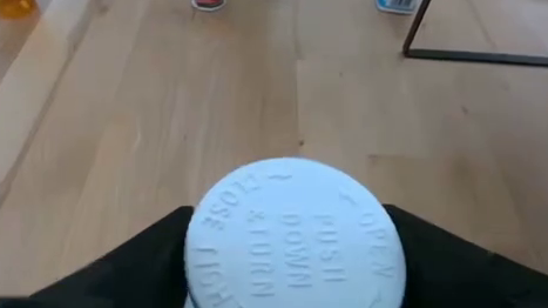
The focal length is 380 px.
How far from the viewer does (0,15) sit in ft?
1.073

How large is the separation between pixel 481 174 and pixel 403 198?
6.3 centimetres

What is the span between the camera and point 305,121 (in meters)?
0.285

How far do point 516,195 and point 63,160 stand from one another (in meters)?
0.304

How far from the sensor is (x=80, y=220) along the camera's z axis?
0.220 metres

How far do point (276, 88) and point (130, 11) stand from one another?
167 millimetres

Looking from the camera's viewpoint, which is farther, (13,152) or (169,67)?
(169,67)

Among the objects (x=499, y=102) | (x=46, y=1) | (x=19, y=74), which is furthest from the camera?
(x=46, y=1)

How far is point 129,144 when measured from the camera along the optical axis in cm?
25.7

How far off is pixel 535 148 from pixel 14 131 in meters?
0.376

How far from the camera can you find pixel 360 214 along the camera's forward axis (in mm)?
92

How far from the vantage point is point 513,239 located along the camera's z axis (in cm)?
24.2

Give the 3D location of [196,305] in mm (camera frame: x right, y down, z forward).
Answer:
(-16, 31, 78)

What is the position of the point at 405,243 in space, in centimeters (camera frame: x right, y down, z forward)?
(3.0, 2.0, 8.8)

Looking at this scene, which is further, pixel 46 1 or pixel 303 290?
pixel 46 1

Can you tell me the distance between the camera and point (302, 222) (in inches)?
3.52

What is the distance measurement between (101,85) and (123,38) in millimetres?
60

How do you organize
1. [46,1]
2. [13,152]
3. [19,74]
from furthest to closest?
[46,1], [19,74], [13,152]

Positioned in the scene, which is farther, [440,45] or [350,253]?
[440,45]

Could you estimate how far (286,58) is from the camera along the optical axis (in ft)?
1.070

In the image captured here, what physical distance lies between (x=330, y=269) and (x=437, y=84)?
11.08 inches

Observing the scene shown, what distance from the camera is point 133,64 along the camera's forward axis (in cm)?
30.5

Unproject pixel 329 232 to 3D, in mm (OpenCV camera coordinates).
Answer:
(13, 18, 88)
